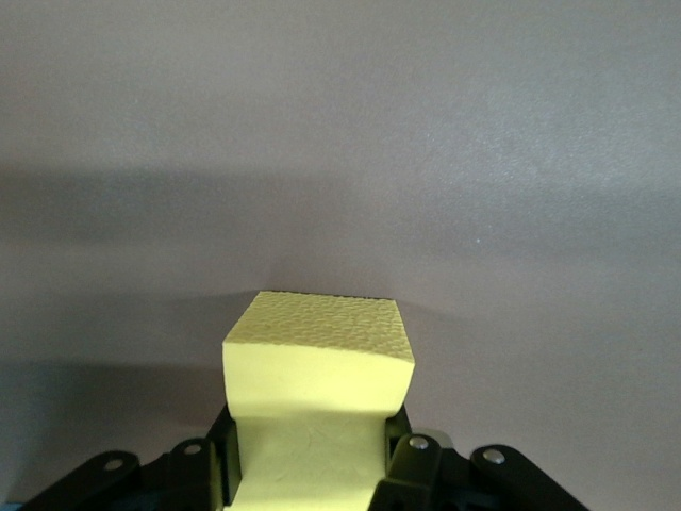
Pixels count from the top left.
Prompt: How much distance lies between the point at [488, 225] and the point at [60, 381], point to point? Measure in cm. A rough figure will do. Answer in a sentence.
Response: Between the point at [488, 225] and the point at [60, 381], the distance is 21 centimeters.

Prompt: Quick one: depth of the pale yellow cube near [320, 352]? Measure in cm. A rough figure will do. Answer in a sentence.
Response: The z-distance from the camera to the pale yellow cube near [320, 352] is 13 centimeters.

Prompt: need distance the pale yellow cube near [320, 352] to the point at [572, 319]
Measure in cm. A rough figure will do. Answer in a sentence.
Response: Between the pale yellow cube near [320, 352] and the point at [572, 319], the distance is 13 centimeters.

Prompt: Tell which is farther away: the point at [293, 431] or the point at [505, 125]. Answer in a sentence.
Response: Depth comparison of the point at [293, 431] and the point at [505, 125]: the farther is the point at [505, 125].

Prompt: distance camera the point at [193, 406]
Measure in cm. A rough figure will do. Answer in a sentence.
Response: The point at [193, 406] lies at roughly 19 centimeters from the camera.

